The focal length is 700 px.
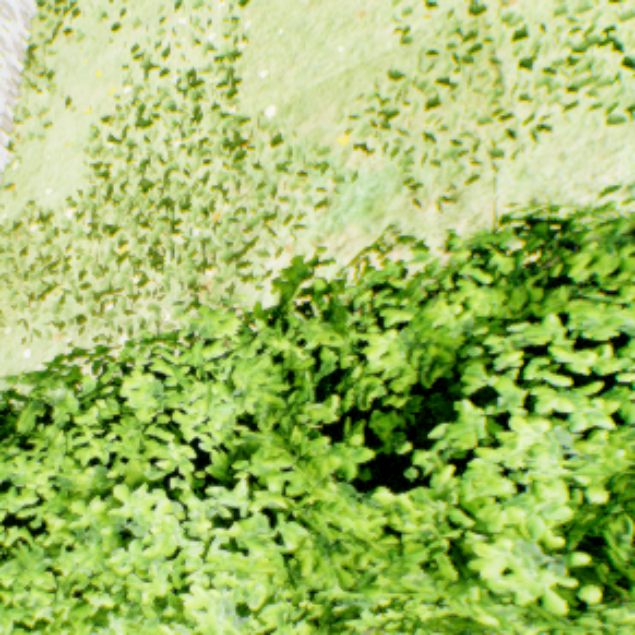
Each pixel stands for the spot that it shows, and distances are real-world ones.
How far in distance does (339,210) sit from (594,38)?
1718 mm

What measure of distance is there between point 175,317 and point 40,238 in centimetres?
208

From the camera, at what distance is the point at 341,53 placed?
591 cm

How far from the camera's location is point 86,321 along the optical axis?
17.7 ft

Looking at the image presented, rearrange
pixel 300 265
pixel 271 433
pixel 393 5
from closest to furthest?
pixel 271 433 → pixel 300 265 → pixel 393 5

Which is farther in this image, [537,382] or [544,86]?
[544,86]

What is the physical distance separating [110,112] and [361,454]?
587 cm

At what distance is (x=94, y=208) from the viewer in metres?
6.10

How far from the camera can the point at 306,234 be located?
5.02 metres

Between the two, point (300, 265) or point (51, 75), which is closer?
point (300, 265)

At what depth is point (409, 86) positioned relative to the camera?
5419mm

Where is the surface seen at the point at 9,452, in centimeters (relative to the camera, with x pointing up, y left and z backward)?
(-53, 122, -255)

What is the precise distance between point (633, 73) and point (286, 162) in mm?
2121

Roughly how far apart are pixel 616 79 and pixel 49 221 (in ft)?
14.3

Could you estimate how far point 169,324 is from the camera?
4.98 meters

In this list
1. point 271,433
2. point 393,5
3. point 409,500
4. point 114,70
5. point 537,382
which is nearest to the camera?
point 409,500

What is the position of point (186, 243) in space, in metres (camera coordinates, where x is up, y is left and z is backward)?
(0.54, 1.03, -5.37)

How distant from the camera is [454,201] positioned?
4664 mm

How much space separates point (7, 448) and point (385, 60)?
4224 mm

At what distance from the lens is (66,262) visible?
591 cm

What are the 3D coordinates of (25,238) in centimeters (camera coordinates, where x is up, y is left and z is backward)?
(74, 276, -635)

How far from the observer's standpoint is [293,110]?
578 centimetres

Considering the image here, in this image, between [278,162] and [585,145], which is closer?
[585,145]
